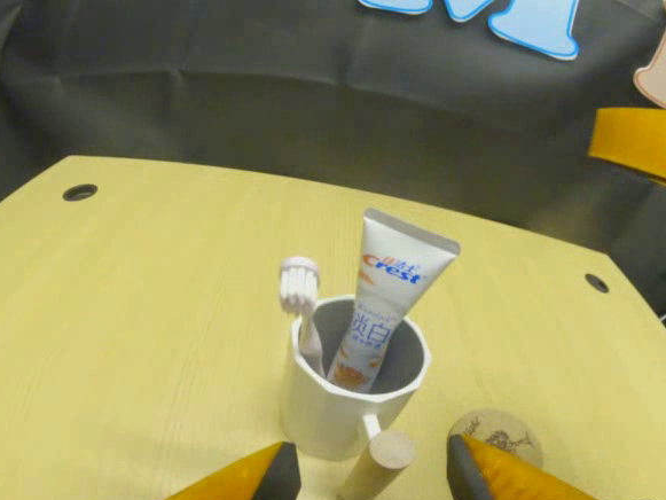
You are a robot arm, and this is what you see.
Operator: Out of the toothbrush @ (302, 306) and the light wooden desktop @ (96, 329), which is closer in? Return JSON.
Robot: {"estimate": "toothbrush"}
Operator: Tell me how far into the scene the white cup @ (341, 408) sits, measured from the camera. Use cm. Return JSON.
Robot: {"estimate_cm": 18.2}
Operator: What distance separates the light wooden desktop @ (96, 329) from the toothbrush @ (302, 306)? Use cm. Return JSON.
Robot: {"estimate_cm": 27.8}
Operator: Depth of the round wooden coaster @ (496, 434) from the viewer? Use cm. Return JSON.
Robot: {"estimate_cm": 27.0}
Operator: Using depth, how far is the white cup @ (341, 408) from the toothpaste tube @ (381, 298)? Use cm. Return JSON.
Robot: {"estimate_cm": 7.2}
